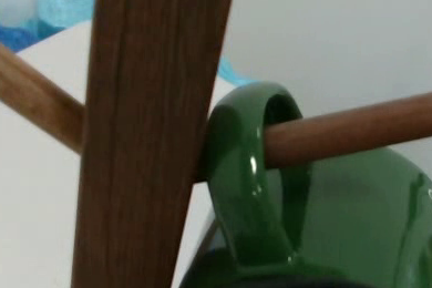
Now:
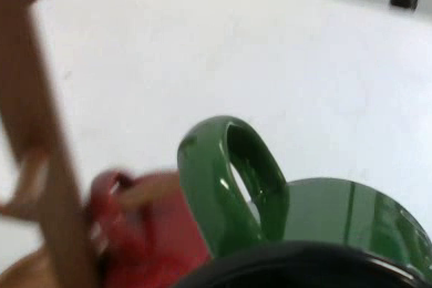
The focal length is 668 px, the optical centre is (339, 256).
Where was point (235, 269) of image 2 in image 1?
moved
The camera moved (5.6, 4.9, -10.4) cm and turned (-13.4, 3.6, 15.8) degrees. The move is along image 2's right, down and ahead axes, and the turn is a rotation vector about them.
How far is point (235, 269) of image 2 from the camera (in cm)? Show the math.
In image 1: it moved, so can't triangulate
Depth by eye ≈ 13.7 cm
